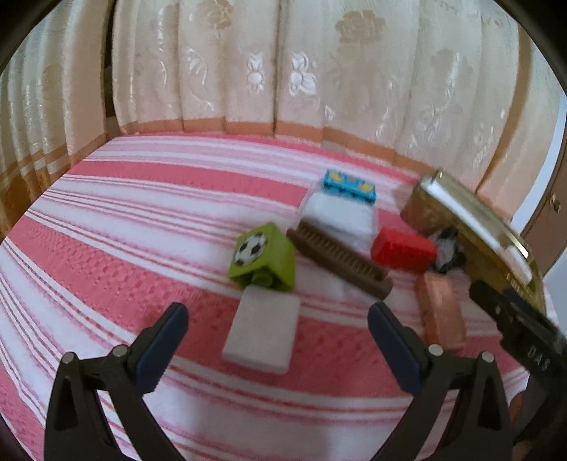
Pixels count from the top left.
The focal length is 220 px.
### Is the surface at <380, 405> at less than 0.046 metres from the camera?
no

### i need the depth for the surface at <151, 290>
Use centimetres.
About 14.0 centimetres from the camera.

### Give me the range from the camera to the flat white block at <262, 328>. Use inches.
It's 4.5 inches away.

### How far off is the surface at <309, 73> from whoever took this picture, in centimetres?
Somewhere near 27.4 centimetres.

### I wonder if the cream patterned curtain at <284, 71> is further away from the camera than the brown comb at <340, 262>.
yes

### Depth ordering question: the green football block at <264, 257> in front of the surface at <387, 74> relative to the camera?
yes

